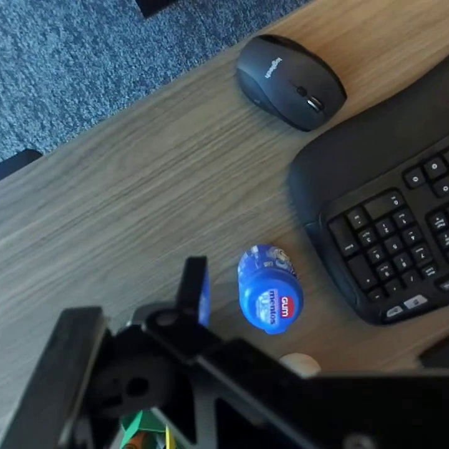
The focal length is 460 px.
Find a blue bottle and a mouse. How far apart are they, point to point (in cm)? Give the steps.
Blue bottle: at (270, 289), depth ~ 39.0 cm
Mouse: at (290, 82), depth ~ 40.9 cm
Gap in the image plane ~ 18.4 cm
Depth gap = 40.9 - 39.0 = 1.9 cm
Total distance = sqrt(gap in the image plane**2 + depth gap**2) = sqrt(18.4**2 + 1.9**2) = 18.5 cm
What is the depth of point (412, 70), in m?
0.446
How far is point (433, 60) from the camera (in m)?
0.444
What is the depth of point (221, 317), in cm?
50.3
